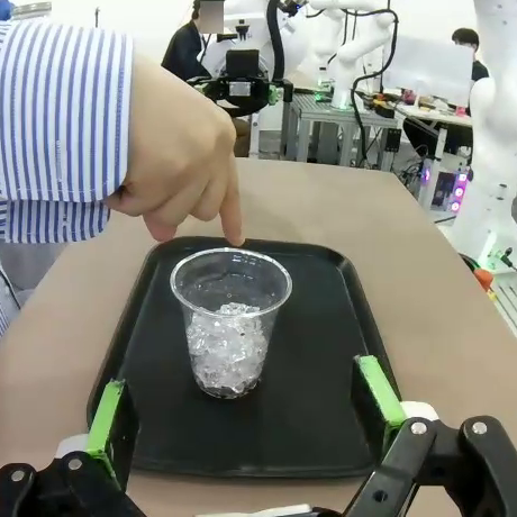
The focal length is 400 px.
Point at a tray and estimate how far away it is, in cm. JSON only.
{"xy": [295, 427], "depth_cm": 31.9}
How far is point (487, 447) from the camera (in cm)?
8.8
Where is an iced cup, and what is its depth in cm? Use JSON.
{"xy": [229, 291], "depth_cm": 35.4}
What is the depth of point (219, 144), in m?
0.230
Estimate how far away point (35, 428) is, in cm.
29.5
